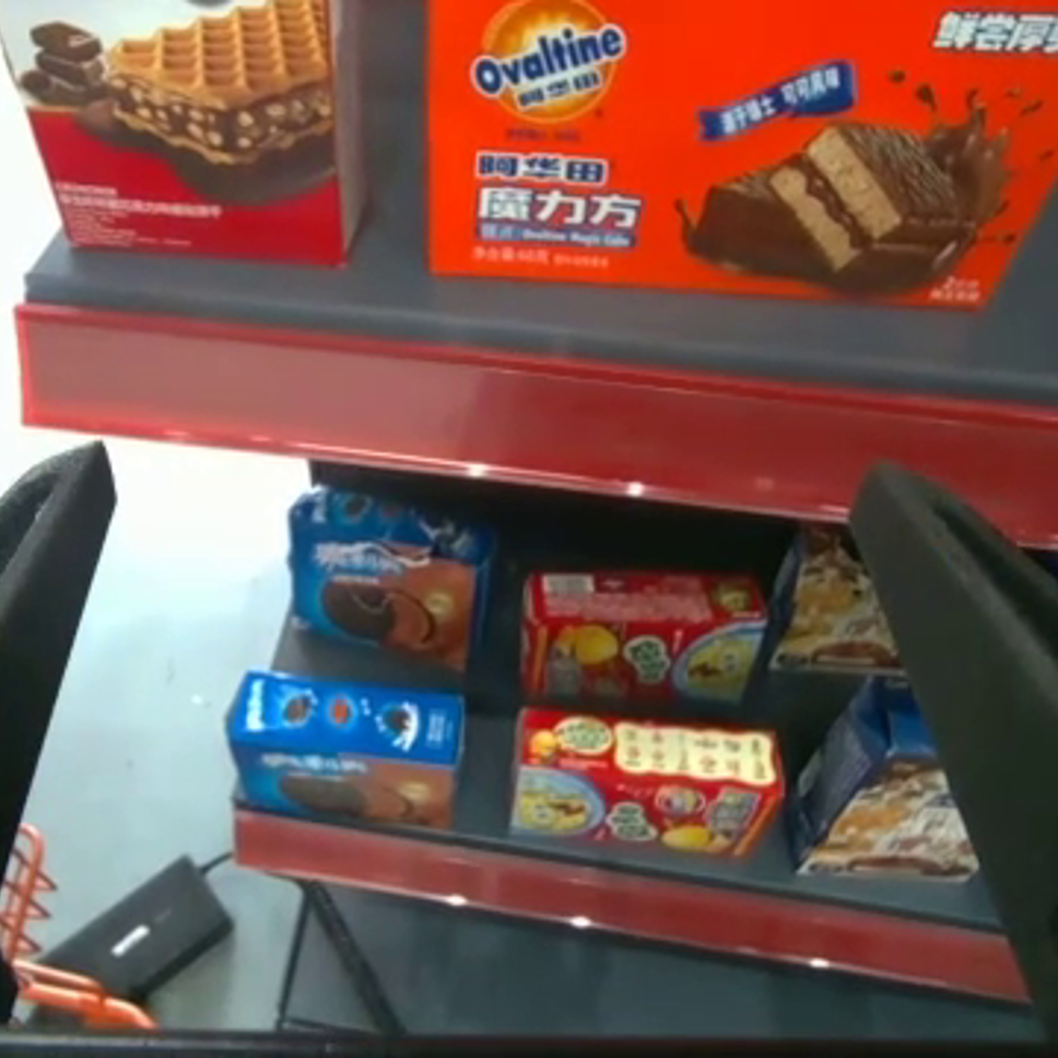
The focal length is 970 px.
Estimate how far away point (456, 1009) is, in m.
0.964
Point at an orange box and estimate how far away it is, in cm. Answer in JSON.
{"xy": [736, 145], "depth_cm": 26.6}
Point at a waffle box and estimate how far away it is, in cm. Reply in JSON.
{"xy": [186, 98], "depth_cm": 28.0}
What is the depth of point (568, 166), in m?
0.278
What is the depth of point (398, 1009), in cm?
96.0
